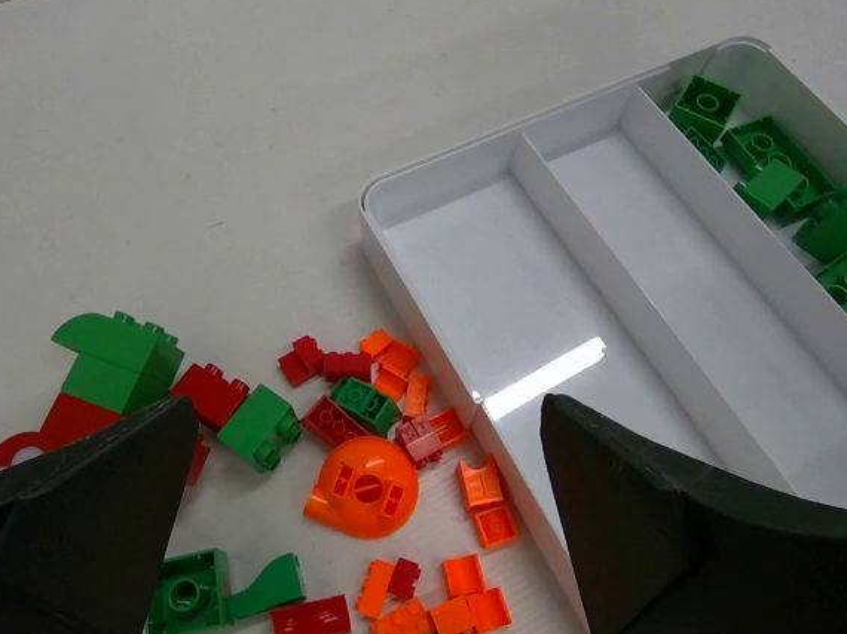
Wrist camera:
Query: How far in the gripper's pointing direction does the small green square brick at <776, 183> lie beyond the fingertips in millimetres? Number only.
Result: 179
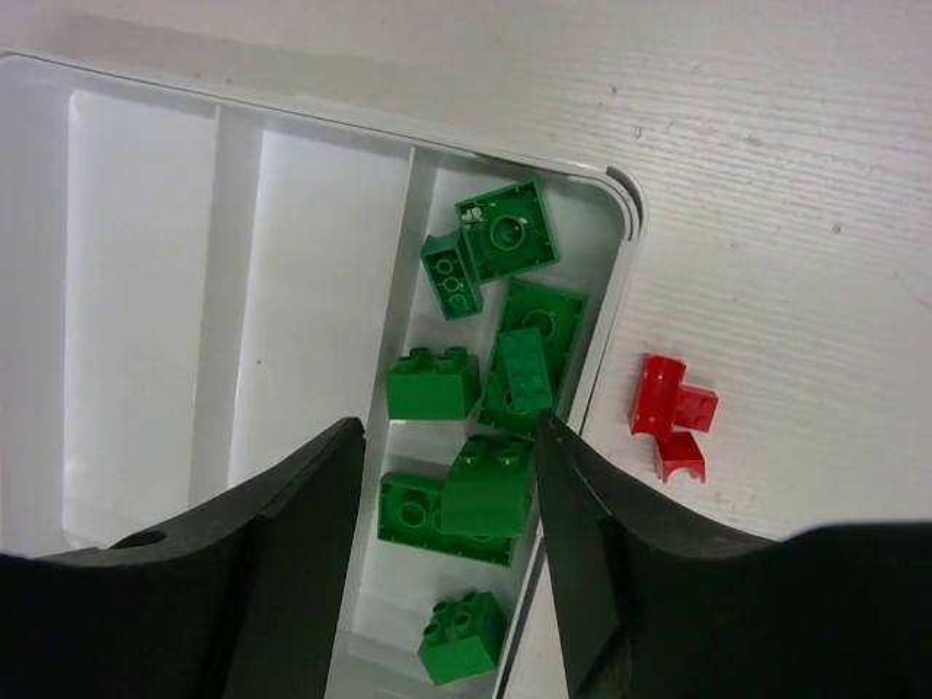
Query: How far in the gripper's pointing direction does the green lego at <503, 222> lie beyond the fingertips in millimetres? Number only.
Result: 94
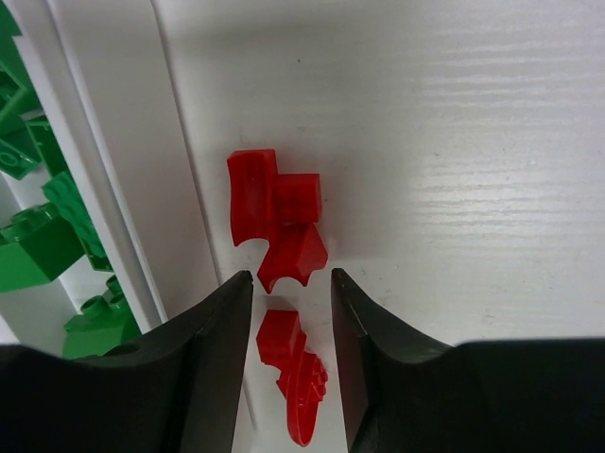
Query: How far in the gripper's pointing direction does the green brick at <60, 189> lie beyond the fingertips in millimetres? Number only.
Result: 9
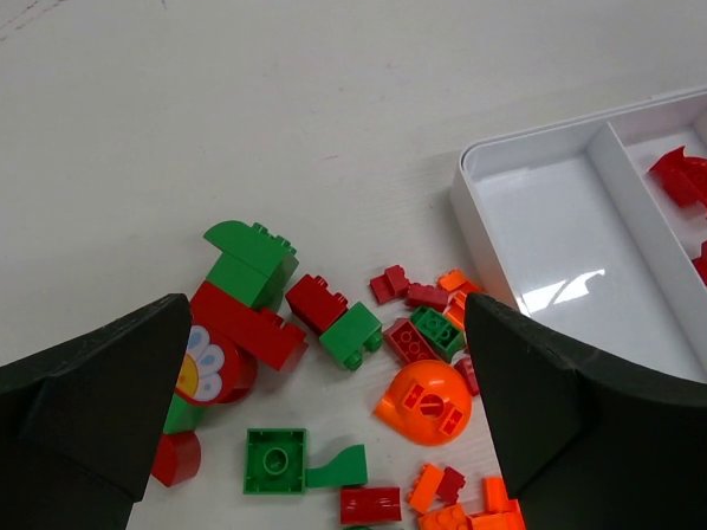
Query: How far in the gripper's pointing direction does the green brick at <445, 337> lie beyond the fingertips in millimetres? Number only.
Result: 48
